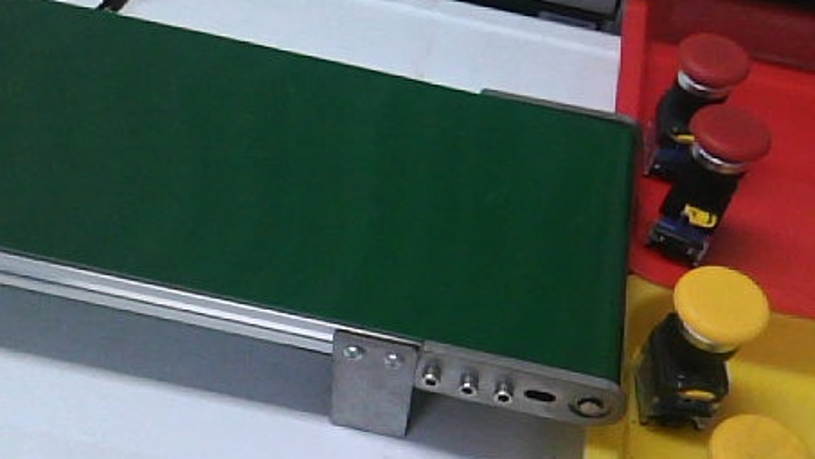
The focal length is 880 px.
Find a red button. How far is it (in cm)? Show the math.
Position in the image: (715, 62)
Edges: (678, 49), (748, 73)
Apparent size = √((748 − 678)² + (73 − 49)²) = 74 px
Actual size ≈ 3.6 cm
Depth = focal length × actual size ÷ apparent size = 880 × 3.6 ÷ 74 = 42.8 cm
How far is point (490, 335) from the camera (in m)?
0.337
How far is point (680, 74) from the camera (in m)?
0.450
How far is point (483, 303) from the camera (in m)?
0.346
